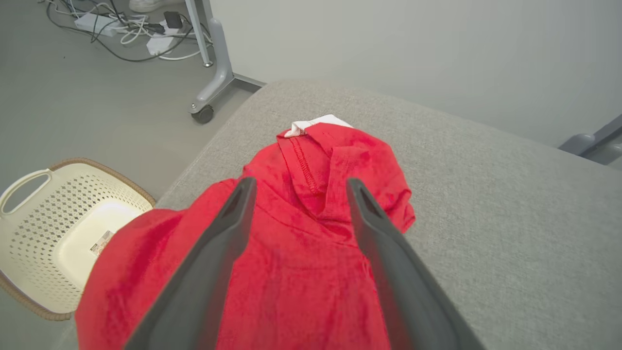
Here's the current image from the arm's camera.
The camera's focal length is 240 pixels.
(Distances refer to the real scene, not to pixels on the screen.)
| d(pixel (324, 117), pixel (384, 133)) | 0.077 metres. |
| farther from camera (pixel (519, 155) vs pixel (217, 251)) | Pixel (519, 155). |
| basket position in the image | (44, 219) |
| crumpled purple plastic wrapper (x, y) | Crumpled purple plastic wrapper not visible. |
